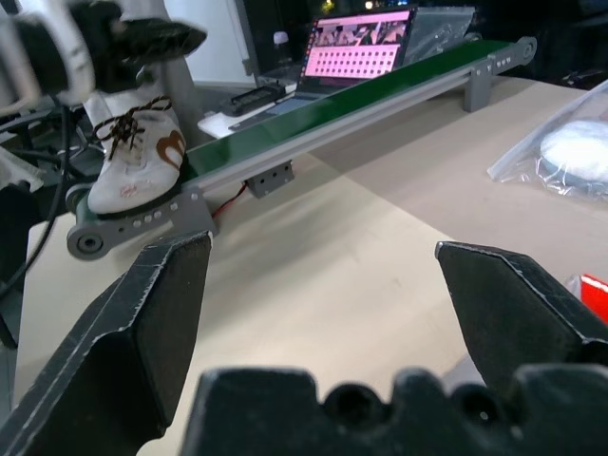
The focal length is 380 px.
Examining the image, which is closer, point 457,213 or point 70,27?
point 70,27

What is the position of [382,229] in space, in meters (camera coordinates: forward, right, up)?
(0.378, 0.082, -0.004)

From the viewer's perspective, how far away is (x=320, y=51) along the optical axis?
92.8 centimetres

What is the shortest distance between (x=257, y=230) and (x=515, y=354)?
36.1 cm

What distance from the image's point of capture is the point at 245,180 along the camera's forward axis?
0.468 meters

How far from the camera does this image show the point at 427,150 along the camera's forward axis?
481 mm

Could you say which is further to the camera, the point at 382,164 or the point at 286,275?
the point at 382,164

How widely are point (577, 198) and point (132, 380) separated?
16.21 inches

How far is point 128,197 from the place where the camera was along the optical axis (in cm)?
35.0

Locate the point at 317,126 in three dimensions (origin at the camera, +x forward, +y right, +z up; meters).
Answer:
(0.461, 0.022, 0.120)

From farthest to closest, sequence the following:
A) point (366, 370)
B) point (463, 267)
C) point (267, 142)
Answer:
point (267, 142) → point (366, 370) → point (463, 267)

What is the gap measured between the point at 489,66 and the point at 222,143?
0.405 meters

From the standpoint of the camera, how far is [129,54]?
0.291 metres

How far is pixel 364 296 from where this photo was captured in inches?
12.26

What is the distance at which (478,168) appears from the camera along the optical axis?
42.6 cm

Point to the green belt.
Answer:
(380, 90)

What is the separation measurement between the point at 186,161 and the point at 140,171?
0.089m

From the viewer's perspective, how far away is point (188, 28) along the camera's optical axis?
31.0cm
